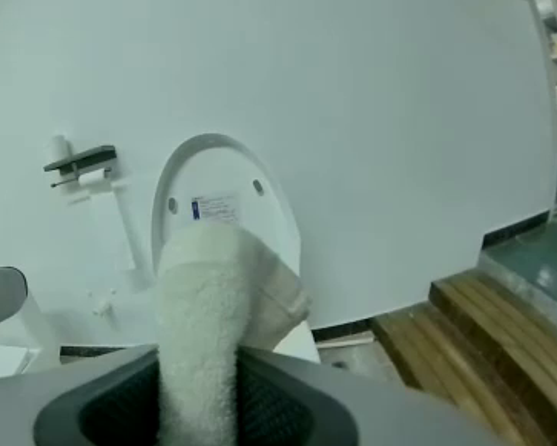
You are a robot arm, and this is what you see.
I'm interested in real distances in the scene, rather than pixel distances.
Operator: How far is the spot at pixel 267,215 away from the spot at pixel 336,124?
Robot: 44 cm.
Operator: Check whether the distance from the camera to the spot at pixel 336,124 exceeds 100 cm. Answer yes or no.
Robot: No.
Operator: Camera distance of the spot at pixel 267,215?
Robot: 70 cm.
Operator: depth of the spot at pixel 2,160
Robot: 54 cm.
